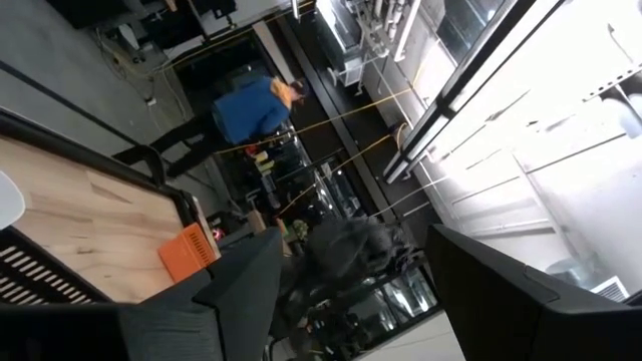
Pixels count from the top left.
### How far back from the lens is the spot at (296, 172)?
4.7 meters.

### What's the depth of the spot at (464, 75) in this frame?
2.5 meters.

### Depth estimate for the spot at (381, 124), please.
5.1 meters.

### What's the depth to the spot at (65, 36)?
2.7 meters.

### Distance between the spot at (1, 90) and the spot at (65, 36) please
1.3 meters.

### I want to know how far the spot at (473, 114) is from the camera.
3.3 meters.

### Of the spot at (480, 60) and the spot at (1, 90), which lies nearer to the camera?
The spot at (1, 90).

